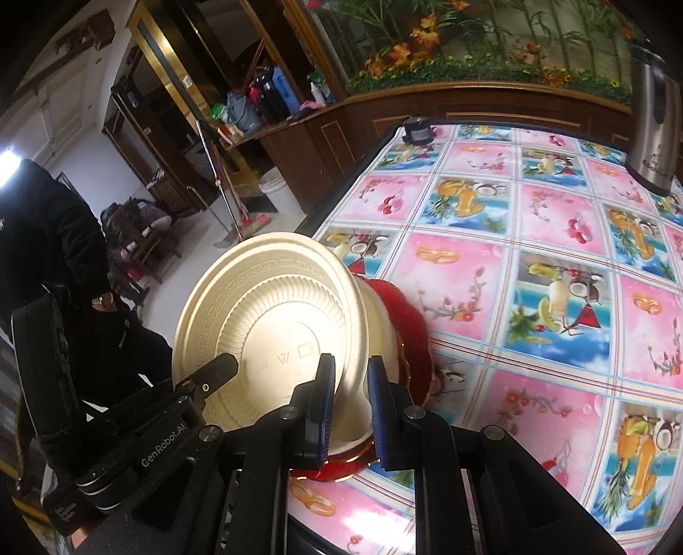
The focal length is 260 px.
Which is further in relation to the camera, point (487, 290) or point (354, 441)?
point (487, 290)

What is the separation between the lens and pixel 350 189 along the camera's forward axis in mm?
470

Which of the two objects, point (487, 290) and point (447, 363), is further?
point (487, 290)

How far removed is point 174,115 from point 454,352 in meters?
4.662

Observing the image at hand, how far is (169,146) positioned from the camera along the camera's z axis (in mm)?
2502

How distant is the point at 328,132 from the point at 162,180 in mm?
3144

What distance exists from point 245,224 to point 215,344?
223.7cm

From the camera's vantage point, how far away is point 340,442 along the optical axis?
0.112m

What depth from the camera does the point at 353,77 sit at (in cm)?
107.1

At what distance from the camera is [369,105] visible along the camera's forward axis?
112.2 centimetres

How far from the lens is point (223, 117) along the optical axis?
1.382 meters

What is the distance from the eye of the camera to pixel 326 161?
1.436 m

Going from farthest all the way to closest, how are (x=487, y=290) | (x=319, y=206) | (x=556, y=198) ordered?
1. (x=319, y=206)
2. (x=556, y=198)
3. (x=487, y=290)

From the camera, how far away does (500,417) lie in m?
0.179

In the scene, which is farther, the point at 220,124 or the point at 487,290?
the point at 220,124

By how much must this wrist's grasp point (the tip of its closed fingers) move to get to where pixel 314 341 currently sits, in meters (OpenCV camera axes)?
(-0.024, -0.004, 0.047)

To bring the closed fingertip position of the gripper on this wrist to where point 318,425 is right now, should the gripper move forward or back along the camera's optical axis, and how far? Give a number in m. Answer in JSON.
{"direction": "back", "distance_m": 0.055}

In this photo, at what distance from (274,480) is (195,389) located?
0.356ft

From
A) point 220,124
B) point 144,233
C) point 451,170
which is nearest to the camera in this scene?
point 451,170

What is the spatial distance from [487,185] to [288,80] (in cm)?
144.6

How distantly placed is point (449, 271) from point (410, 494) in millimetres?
235

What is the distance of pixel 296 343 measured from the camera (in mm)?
181

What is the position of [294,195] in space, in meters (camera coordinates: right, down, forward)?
(-0.397, -0.722, 1.805)

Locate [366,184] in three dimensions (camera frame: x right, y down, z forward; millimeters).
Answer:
(34, -203, 459)

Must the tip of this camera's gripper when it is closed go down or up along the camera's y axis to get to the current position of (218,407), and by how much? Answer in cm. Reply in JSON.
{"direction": "down", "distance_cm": 4.4}

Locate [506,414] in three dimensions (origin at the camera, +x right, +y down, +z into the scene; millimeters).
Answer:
(134, 103, 178)

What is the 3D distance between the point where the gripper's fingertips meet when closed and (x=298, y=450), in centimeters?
6.5
